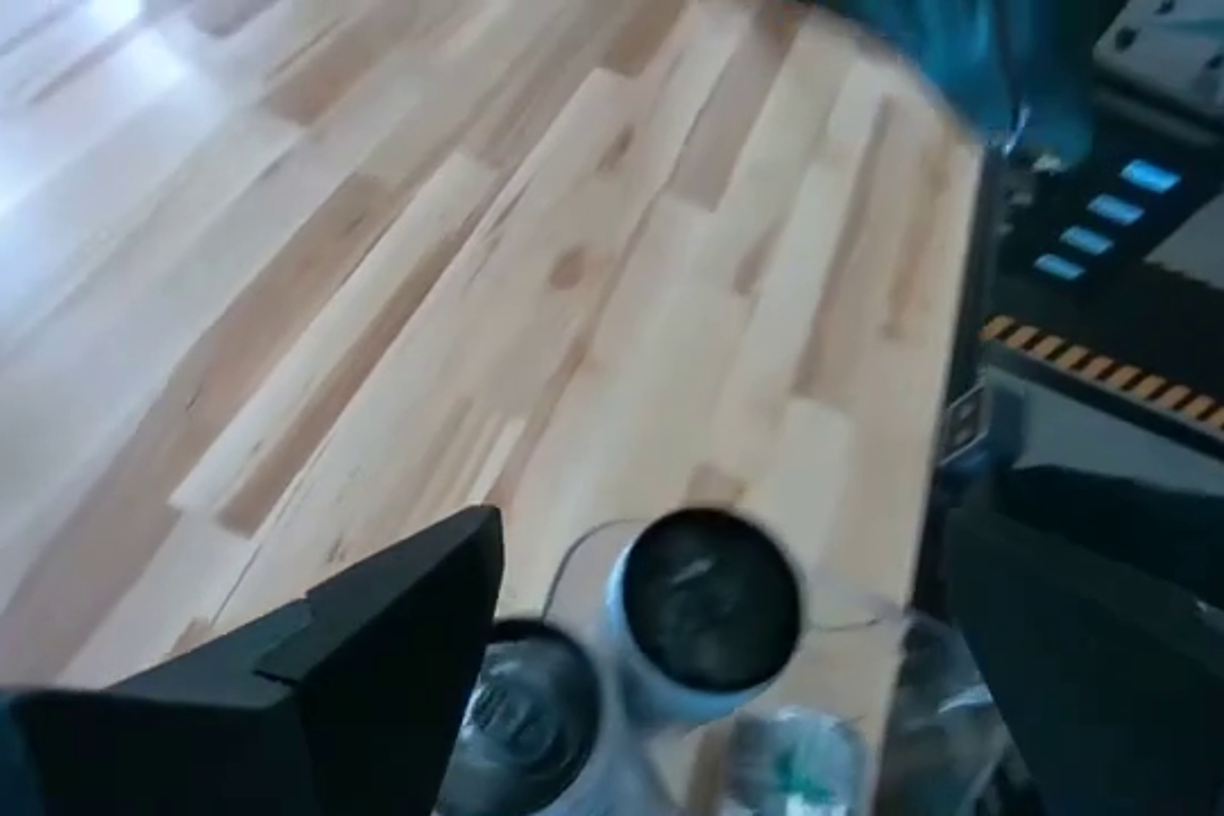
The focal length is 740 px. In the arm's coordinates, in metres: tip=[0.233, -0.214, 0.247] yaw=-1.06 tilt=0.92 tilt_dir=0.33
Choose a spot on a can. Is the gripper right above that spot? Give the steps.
Can: pixel (542, 733)
Going straight down, the gripper lands at: (620, 682)
Error right in the picture: about -0.019 m
Error up in the picture: about -0.013 m
Picture right, in the arm's axes = (cos(yaw), sin(yaw)) = (cos(-1.06), sin(-1.06)) = (0.489, -0.872)
Picture up, in the arm's axes = (-sin(yaw), cos(yaw)) = (0.872, 0.489)
Move = error right * picture right + error up * picture up = -0.019 * (0.489, -0.872) + (-0.013) * (0.872, 0.489) = (-0.021, 0.010) m
Goal = tip + move = (0.233, -0.214) + (-0.021, 0.010) = (0.212, -0.204) m
Length of the move = sqrt((-0.021)^2 + 0.010^2) = 0.023 m
Lined up (within 0.02 m)? 0.023 >= 0.02, so no
